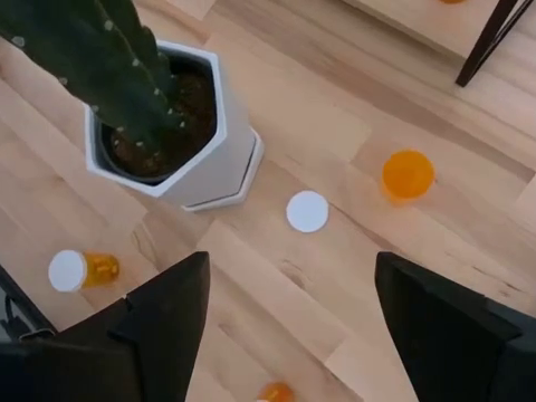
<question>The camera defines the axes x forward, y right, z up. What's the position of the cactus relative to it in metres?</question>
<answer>(0.168, -0.085, 0.078)</answer>
